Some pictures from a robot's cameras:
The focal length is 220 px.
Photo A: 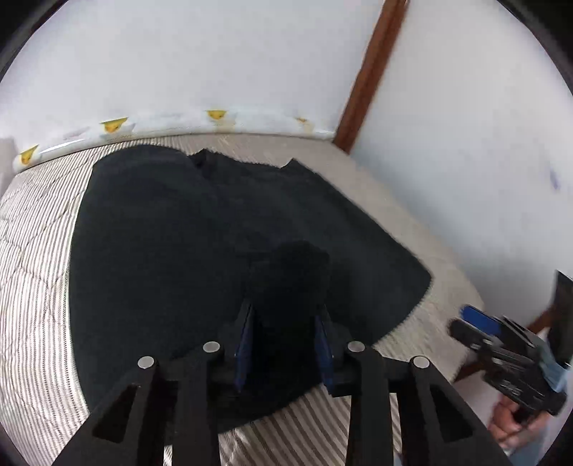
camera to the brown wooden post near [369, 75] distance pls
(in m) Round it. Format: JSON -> {"result_m": 0.50}
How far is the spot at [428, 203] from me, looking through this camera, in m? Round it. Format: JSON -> {"result_m": 0.54}
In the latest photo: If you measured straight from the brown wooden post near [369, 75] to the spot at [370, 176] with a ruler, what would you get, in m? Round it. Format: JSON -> {"result_m": 0.38}
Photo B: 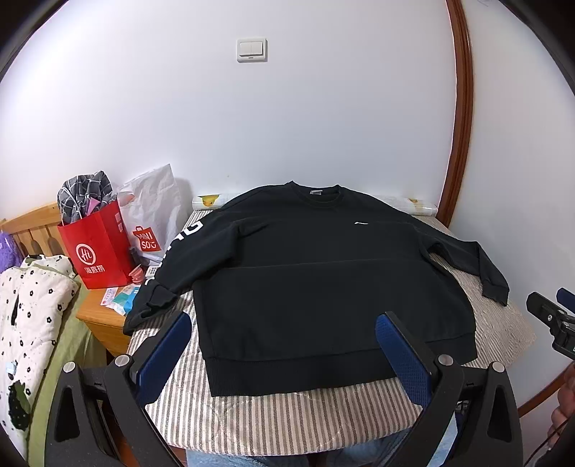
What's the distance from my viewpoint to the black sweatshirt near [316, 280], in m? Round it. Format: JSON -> {"result_m": 0.40}
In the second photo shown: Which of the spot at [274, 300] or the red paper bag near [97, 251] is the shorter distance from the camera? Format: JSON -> {"result": "spot at [274, 300]"}
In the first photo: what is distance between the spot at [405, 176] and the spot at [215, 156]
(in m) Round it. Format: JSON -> {"result_m": 0.55}
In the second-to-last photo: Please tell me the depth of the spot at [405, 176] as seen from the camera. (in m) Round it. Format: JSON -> {"result_m": 0.57}
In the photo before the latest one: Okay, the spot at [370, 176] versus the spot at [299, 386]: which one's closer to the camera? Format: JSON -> {"result": "spot at [299, 386]"}
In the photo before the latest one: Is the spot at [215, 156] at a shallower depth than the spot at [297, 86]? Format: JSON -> {"result": true}
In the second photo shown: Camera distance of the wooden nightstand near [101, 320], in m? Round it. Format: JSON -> {"result_m": 0.49}
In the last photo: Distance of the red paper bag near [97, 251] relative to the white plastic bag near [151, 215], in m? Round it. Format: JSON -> {"result_m": 0.23}
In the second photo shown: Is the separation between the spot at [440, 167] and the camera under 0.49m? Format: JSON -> {"result": false}
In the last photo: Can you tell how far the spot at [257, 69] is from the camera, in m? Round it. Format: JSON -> {"result_m": 0.49}
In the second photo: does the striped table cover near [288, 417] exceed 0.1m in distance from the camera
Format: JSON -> {"result": true}
